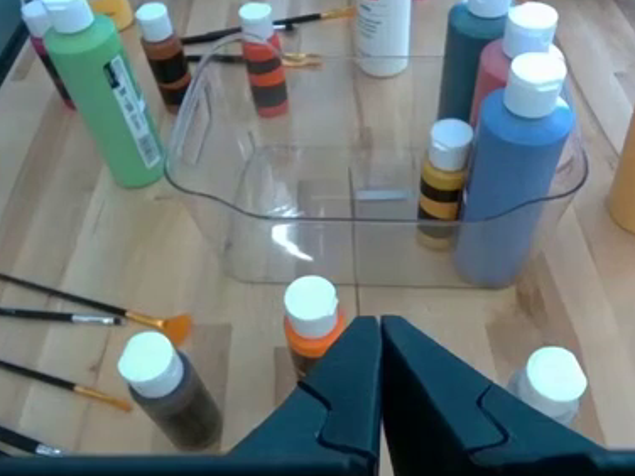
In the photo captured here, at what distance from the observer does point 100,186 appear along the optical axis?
1.588 ft

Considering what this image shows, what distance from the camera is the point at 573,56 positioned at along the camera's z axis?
546 millimetres

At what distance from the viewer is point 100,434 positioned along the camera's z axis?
0.346m

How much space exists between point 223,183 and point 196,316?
10.8 cm

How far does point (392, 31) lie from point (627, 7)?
0.292 metres

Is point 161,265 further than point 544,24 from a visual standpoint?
Yes

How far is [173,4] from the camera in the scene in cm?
67.0

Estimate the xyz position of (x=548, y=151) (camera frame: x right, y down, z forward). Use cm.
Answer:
(12.0, -4.5, 28.1)

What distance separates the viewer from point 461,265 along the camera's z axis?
14.50 inches

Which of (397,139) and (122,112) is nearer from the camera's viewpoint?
(122,112)

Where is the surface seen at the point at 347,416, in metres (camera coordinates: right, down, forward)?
(0.004, 0.021, 0.065)

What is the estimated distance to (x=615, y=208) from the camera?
0.408 metres

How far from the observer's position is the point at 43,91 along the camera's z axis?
57.6cm

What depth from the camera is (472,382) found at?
0.074 m

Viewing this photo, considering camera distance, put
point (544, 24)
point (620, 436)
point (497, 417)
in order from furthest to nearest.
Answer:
point (620, 436) > point (544, 24) > point (497, 417)

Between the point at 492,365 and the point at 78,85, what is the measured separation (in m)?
0.345

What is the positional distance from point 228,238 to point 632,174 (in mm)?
283
